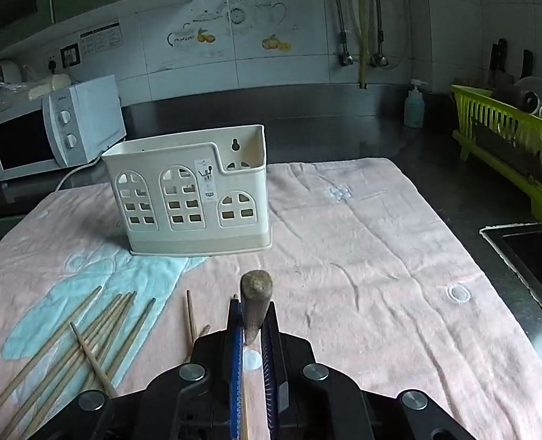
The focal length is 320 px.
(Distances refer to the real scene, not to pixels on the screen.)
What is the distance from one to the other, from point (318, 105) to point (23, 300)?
3.506ft

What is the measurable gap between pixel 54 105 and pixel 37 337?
74.1cm

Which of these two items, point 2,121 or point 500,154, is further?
point 2,121

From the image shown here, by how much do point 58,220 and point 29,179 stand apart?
50.9 centimetres

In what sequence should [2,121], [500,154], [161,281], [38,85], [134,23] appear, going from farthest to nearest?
[134,23], [38,85], [2,121], [500,154], [161,281]

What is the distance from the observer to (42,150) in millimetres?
802

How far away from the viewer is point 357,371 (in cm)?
24.3

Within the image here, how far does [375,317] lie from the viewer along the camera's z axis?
0.959 feet

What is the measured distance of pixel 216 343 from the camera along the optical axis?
0.088 meters

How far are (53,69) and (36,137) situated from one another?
43.8 cm

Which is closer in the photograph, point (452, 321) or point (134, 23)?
point (452, 321)

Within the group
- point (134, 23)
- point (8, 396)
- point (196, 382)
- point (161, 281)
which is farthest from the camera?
point (134, 23)

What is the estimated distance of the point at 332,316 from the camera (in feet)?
0.976

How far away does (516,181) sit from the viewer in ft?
1.618

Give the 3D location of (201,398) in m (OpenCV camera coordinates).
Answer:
(-0.016, 0.042, 0.066)

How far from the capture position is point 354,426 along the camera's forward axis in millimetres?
54

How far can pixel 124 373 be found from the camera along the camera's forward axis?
249 mm

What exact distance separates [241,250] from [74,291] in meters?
0.223

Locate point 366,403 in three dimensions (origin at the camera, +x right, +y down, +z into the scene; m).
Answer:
(0.023, 0.043, 0.065)

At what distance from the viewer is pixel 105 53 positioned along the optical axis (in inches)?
38.75

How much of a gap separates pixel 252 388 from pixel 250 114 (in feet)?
3.379

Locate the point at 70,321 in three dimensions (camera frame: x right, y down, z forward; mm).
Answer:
(-227, 115, 302)

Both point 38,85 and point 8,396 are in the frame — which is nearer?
point 8,396
